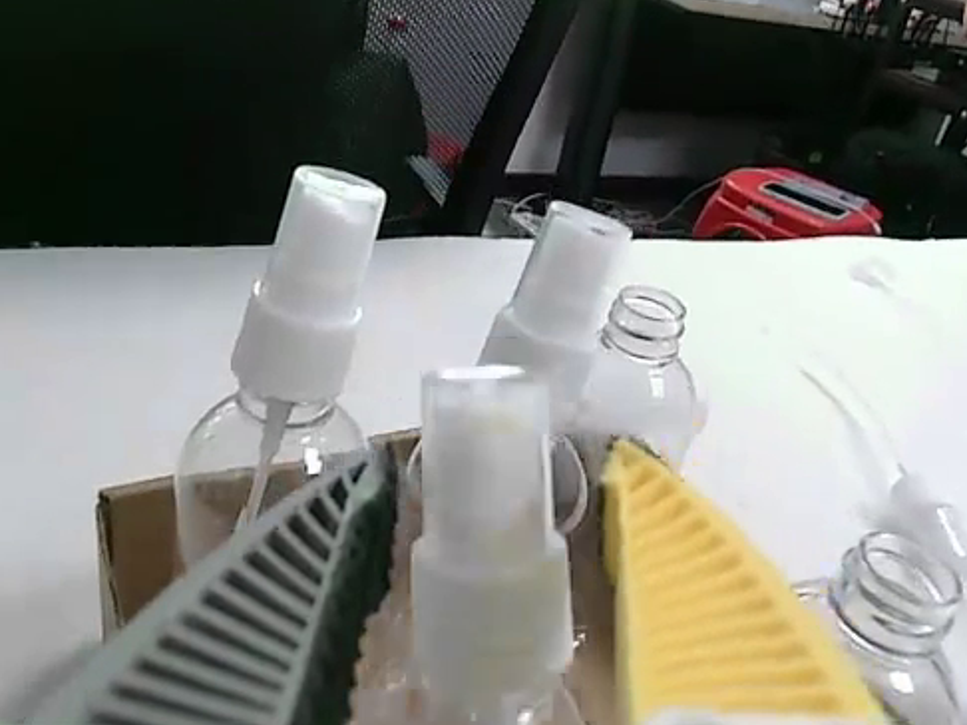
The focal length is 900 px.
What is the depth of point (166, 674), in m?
0.082
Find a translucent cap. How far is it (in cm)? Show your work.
Pixel: (560, 299)
Edge pixels: (548, 336), (591, 212)
Apparent span = √((591 − 548)² + (336 − 212)²) = 131 px
Actual span ≈ 2.7 cm
Depth = focal length × actual span / apparent span = 900 × 2.7 / 131 = 18.5 cm
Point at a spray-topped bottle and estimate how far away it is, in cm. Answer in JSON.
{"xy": [480, 688], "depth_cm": 11.4}
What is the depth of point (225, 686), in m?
0.082
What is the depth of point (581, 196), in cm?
205.9
